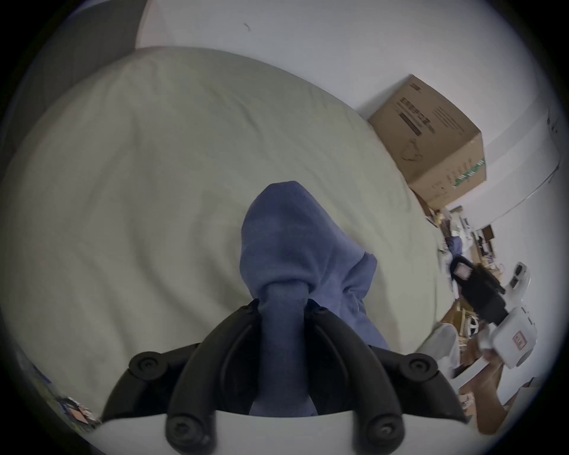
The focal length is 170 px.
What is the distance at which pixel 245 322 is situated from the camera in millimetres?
77

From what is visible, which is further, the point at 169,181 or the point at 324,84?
the point at 324,84

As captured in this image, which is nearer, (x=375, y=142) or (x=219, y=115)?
(x=219, y=115)

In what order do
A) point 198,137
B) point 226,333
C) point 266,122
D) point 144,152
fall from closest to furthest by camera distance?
point 226,333, point 144,152, point 198,137, point 266,122

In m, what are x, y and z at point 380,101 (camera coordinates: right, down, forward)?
(0.627, -0.833, 0.775)

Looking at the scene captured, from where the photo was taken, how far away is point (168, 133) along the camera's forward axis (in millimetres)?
185

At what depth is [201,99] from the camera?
0.245m

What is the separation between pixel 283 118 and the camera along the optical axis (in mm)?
336

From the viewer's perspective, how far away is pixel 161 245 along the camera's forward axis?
0.137 meters

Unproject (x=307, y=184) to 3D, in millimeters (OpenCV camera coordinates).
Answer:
(38, -73, 269)

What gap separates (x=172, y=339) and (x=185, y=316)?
0.086 ft

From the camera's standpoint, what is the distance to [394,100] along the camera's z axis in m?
0.696

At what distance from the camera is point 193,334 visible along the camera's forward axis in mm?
118

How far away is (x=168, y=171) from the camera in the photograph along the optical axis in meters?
0.167

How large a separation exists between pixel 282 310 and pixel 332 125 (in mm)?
561

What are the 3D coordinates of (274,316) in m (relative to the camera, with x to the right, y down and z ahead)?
(-0.006, 0.049, 0.085)

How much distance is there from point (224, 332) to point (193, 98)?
38.5 centimetres

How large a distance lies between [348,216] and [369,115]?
1.073 m

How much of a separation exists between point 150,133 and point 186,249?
19.4cm

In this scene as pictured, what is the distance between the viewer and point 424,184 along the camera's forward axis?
24.76 inches

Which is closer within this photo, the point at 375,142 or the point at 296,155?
the point at 296,155

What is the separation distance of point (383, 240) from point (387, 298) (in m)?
0.121

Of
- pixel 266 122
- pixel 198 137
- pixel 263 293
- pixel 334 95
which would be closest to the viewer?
pixel 263 293
